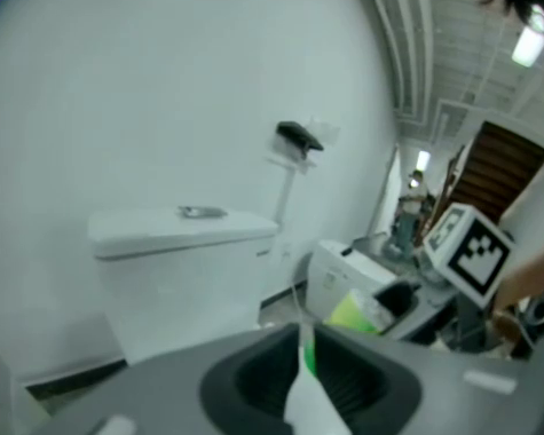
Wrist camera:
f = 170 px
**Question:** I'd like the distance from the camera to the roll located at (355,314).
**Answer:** 0.140 m

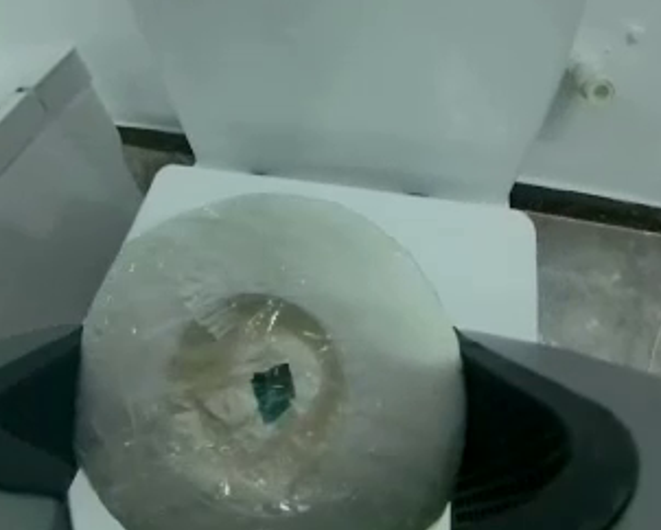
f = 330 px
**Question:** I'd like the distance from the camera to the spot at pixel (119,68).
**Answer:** 0.669 m

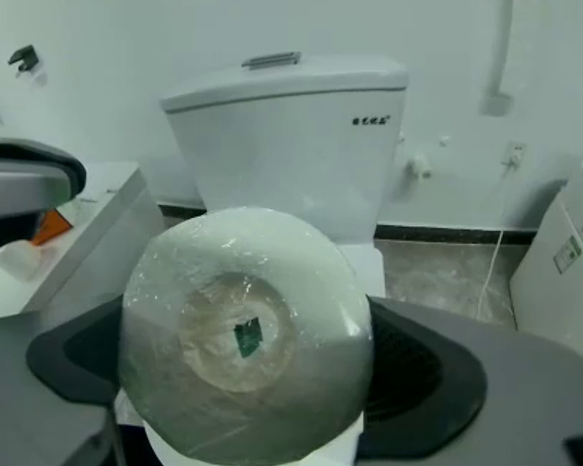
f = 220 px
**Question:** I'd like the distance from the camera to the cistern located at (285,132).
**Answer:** 0.281 m

